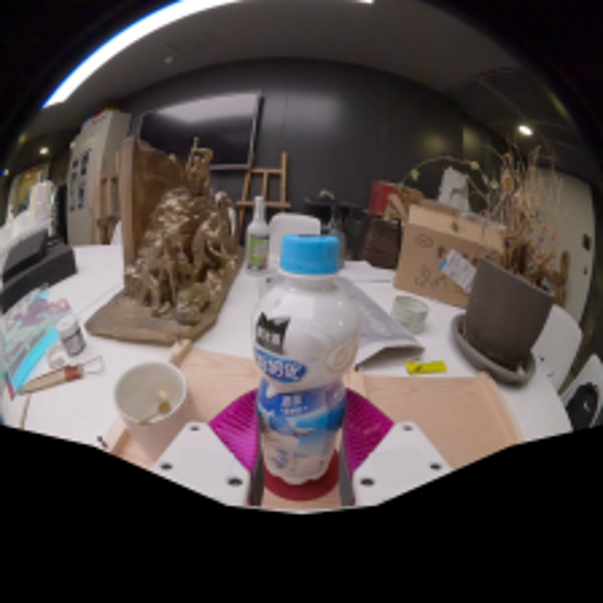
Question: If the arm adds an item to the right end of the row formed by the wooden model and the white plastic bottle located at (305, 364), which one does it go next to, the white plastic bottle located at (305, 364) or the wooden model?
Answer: the white plastic bottle

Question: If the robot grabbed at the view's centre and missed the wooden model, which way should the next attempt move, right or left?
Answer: left

